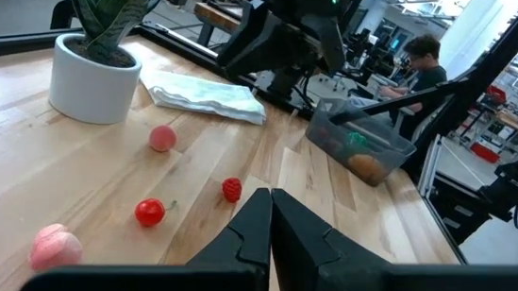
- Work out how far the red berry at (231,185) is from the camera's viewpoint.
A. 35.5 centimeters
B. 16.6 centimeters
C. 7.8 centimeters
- A.
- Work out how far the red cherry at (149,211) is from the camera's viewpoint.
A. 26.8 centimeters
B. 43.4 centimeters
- A.
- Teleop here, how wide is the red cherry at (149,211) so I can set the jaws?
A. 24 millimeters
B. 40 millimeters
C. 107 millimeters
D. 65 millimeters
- A.
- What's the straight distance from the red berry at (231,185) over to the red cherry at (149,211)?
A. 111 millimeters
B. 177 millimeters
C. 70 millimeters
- A.
